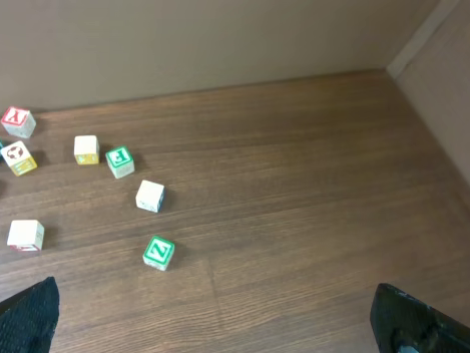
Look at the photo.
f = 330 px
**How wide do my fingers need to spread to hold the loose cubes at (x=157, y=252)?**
Around 3.4 cm across.

